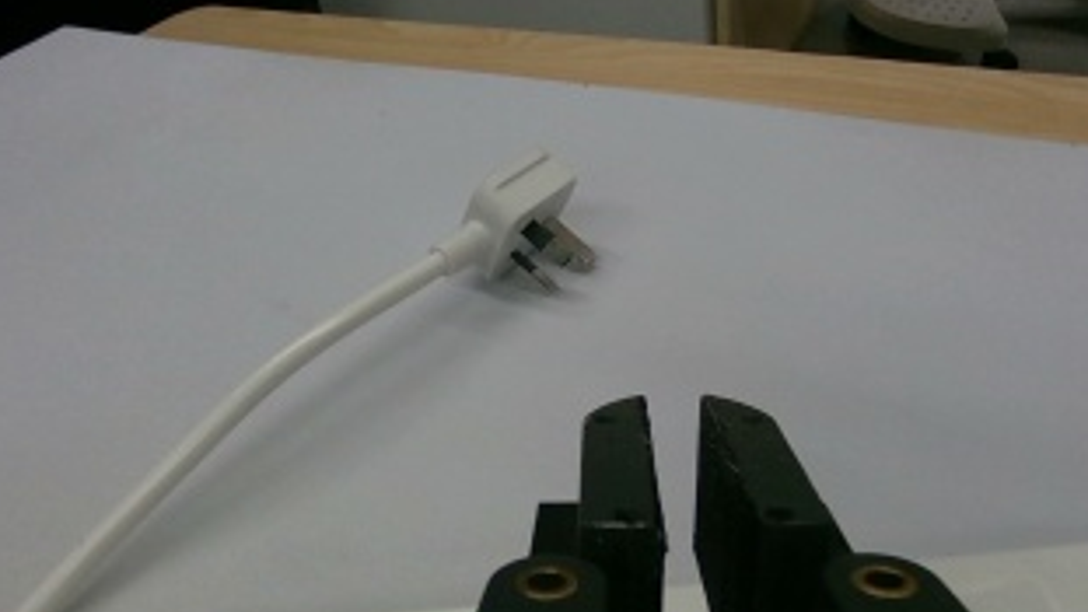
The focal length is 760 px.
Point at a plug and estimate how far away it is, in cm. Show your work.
Location: (519, 201)
Opposite edges: (513, 167), (539, 283)
Size in the image = √((539 − 513)² + (283 − 167)²) = 119 px
Real size ≈ 3.7 cm
Depth = focal length × real size ÷ size in the image = 760 × 3.7 ÷ 119 = 23.6 cm
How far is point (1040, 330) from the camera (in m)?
0.211
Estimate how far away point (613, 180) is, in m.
0.289
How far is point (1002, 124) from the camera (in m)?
0.313
